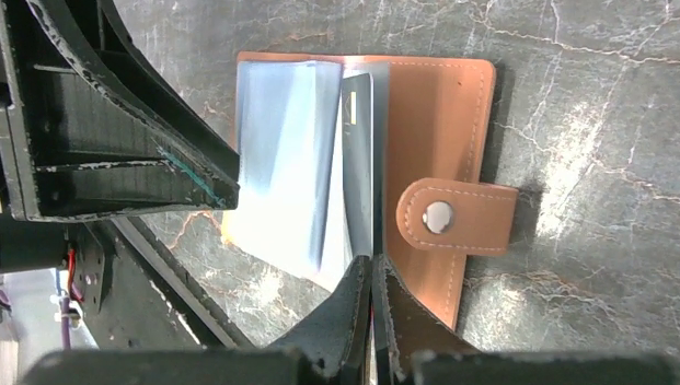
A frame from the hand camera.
Find the real distance, not the image one, between the point at (x=214, y=84) and the point at (x=133, y=101). Report lengths in cm. Roughly is fine. Answer: About 10 cm.
What's the z-distance of the point at (x=548, y=159) from the camera? Report lengths in cm. Roughly is fine. Answer: About 15 cm.
What's the length of the vector from the point at (x=548, y=159) to the point at (x=565, y=307)? Report lengths in cm. Roughly is fine. Answer: About 5 cm.
which of the point at (x=133, y=101) and the point at (x=245, y=321) does the camera see from farther away Answer: The point at (x=245, y=321).
Please report the distance between the lens and the point at (x=346, y=42). Report lengths in cm. Roughly is fine. Answer: About 21 cm.
Depth-wise, which is further back, the point at (x=565, y=307) or the point at (x=214, y=84)? Answer: The point at (x=214, y=84).
